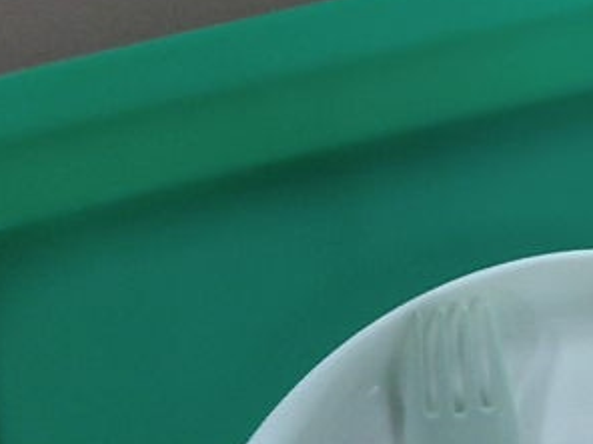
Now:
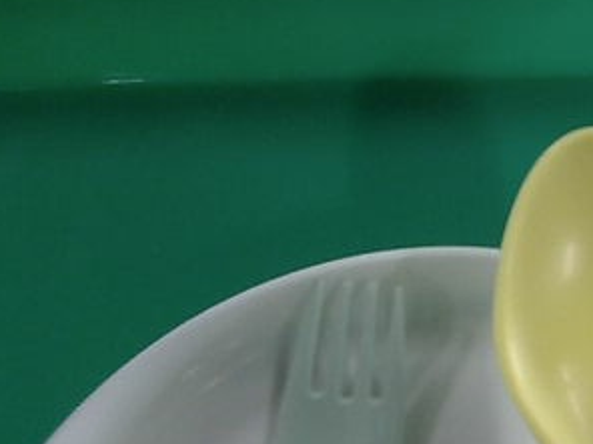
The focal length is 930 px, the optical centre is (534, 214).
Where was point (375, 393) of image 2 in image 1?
[486, 402]
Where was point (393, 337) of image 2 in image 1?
[489, 349]
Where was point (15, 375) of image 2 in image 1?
out of view
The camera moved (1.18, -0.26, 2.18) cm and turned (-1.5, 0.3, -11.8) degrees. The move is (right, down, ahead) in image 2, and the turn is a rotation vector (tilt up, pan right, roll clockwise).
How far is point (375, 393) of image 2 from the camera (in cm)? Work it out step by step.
Same point in image 1: (486, 402)
Lens distortion: small
Without the rotation = (486, 402) rotated by (1.5, -0.3, 11.8) degrees = (447, 363)
Shift in x = 447 - 375 = 72 px
Pixels from centre = 447 - 534 = -87 px
Depth = (focal length * move right - pixels from centre * move ahead) / shift = (930 * 1.18 - (-87) * 2.18) / 72 = (1097.4 - (-189.66)) / 72 = 1287.06 / 72 = 17.9 cm
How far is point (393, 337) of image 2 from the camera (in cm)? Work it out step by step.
Same point in image 1: (489, 349)
Lens distortion: small
Without the rotation = (489, 349) rotated by (1.5, -0.3, 11.8) degrees = (460, 312)
Shift in x = 460 - 393 = 67 px
Pixels from centre = 460 - 534 = -74 px
Depth = (focal length * move right - pixels from centre * move ahead) / shift = (930 * 1.18 - (-74) * 2.18) / 67 = (1097.4 - (-161.32)) / 67 = 1258.72 / 67 = 18.8 cm
